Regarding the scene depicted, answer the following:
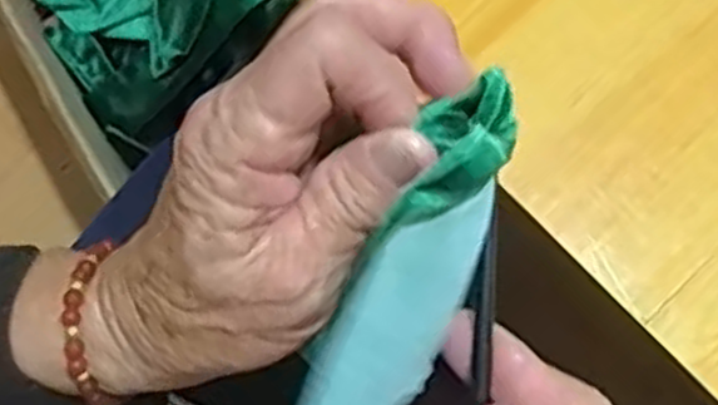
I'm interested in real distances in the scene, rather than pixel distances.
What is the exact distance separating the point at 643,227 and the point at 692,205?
0.023 m

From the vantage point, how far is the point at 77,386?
0.296 meters

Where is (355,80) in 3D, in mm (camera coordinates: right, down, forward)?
(-1, -33, 257)

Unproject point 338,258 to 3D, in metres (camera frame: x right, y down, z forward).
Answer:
(-0.006, 0.016, 0.271)

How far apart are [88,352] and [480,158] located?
5.25 inches

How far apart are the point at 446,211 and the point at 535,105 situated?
0.159 m

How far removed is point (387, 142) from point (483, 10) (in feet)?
0.561

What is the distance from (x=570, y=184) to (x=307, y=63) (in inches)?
7.03

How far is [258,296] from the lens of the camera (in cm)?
26.6

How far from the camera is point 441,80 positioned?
28.3 cm

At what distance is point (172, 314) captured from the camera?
0.275m

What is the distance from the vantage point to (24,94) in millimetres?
928

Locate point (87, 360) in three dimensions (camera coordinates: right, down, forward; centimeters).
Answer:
(-8.4, 4.9, 29.2)

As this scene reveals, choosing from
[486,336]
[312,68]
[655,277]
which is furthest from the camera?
[655,277]

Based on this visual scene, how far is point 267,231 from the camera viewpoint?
10.65 inches

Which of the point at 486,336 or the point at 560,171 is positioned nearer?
the point at 486,336

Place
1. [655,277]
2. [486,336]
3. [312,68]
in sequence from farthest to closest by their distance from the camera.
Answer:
1. [655,277]
2. [486,336]
3. [312,68]

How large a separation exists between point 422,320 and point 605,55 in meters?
0.192

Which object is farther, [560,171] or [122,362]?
[560,171]

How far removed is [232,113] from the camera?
0.261 meters

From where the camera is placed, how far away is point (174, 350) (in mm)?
280

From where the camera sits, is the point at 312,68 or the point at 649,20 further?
the point at 649,20

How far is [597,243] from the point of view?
39.1 cm
